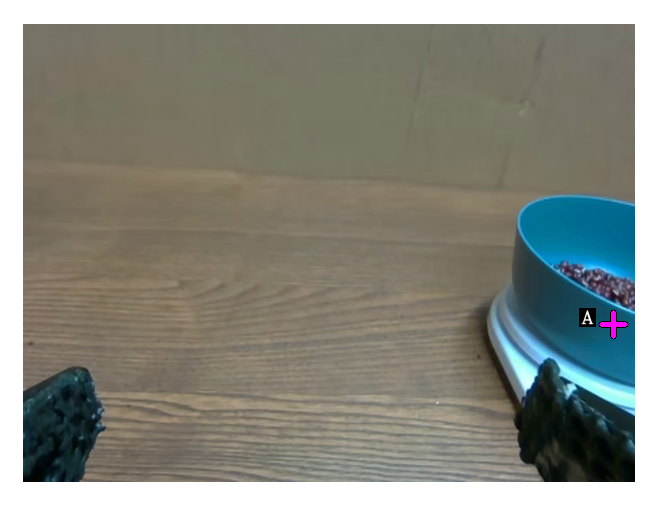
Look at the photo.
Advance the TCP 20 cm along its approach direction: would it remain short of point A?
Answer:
no
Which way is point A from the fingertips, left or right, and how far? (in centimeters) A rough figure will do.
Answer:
17 to the right
